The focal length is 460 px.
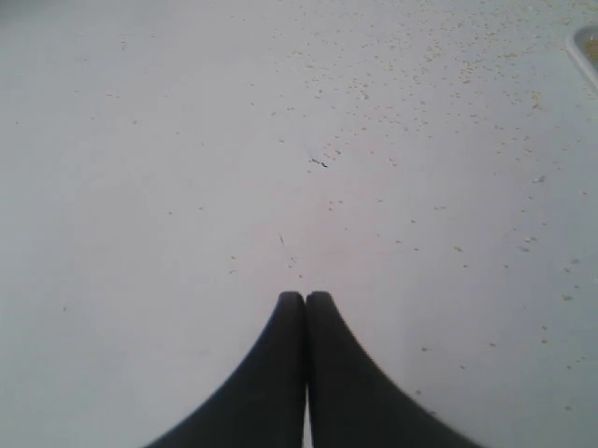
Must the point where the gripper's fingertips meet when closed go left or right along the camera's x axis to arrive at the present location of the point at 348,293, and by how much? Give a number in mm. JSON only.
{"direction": "right", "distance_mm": 27}

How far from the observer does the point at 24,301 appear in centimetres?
27.3

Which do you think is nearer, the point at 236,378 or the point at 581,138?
the point at 236,378

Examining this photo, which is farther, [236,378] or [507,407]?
[507,407]

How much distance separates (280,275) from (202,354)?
6.0 centimetres

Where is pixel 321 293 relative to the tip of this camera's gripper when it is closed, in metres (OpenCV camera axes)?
(0.011, 0.017, 0.131)

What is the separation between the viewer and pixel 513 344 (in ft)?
0.746

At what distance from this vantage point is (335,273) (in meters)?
0.263

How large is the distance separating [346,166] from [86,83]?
25.9 cm

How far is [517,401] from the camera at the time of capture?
211 millimetres

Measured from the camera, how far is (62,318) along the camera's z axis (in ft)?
0.863

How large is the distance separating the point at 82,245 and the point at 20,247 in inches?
1.68

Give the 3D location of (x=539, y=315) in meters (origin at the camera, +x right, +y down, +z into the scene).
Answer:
(0.123, 0.057, 0.236)

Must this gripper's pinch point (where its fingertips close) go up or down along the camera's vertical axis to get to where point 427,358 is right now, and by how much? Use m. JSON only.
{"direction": "down", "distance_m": 0.045}

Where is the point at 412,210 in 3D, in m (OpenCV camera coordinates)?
(0.072, 0.005, 0.288)

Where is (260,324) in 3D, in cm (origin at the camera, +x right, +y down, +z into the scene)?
(-2.0, 6.5, 24.7)

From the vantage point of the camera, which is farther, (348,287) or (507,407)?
(348,287)

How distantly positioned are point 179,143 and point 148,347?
16.2 centimetres

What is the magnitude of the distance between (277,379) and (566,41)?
400 mm

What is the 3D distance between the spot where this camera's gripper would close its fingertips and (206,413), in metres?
0.053

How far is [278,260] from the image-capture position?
0.272 meters

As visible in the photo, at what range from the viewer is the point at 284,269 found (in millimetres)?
268

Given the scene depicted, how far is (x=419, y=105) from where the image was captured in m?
0.354

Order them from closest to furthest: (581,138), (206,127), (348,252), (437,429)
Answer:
(437,429)
(348,252)
(581,138)
(206,127)

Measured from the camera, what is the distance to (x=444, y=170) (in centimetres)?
30.7

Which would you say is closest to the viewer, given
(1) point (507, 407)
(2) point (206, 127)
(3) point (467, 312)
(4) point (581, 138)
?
(1) point (507, 407)

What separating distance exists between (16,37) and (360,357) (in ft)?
1.808
